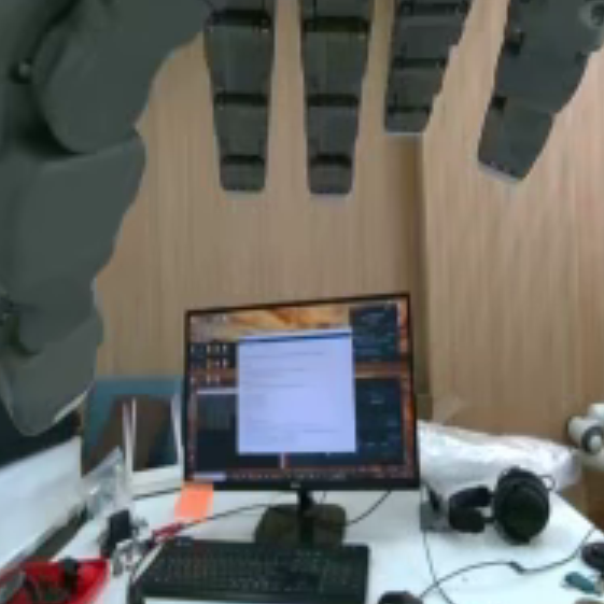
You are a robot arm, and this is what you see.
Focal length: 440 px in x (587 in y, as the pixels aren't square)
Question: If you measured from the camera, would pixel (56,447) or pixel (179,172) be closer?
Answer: Pixel (56,447) is nearer the lens.

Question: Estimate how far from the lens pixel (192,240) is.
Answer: About 2.73 m from the camera.

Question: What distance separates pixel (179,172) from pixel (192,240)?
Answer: Close to 0.33 m.

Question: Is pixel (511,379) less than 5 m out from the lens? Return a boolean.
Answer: True

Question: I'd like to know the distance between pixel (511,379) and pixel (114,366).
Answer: Roughly 2.31 m.

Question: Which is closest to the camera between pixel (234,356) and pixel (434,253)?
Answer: Pixel (234,356) is closer to the camera.

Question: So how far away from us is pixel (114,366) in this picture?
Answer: The depth is 2.71 m.

